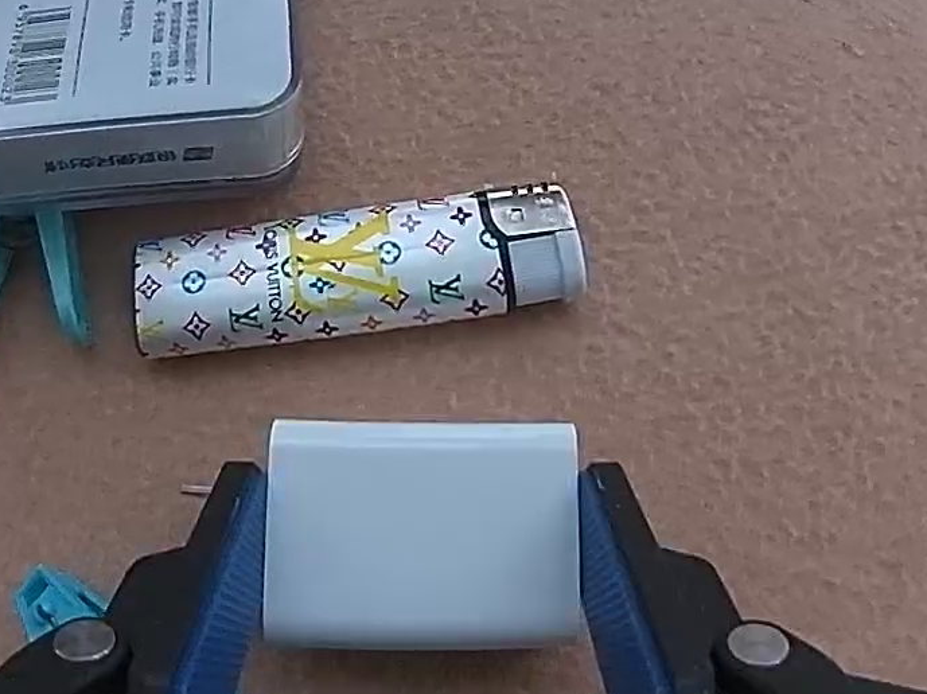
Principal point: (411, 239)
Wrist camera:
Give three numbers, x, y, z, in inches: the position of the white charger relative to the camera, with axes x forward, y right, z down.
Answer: (4.5, -0.1, 1.5)
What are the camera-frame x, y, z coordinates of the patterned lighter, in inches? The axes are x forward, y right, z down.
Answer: (5.8, 0.0, -0.1)
